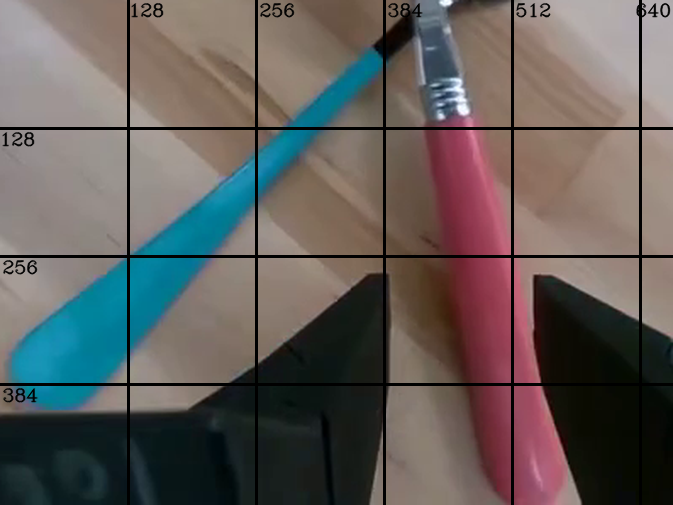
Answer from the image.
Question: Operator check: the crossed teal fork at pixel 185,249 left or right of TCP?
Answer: Left

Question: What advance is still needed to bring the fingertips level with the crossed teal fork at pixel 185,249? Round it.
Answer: 2 cm

